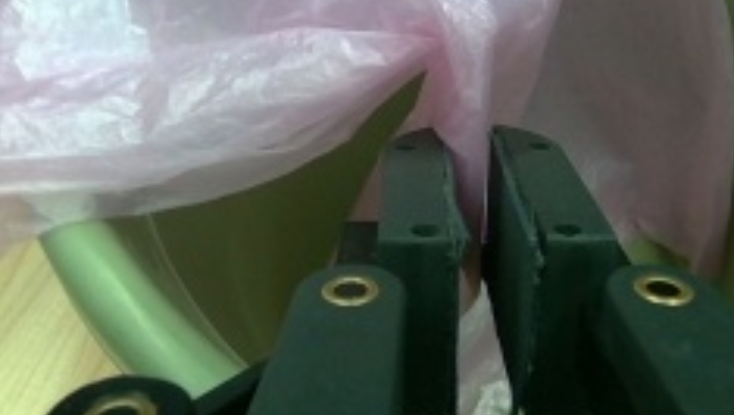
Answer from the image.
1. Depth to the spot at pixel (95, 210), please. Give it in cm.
11.6 centimetres
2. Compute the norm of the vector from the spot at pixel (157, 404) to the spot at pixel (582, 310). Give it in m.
0.048 metres
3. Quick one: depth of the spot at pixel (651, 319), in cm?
6.7 centimetres
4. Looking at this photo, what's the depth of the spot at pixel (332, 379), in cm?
6.2 centimetres
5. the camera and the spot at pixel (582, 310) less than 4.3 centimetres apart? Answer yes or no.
no
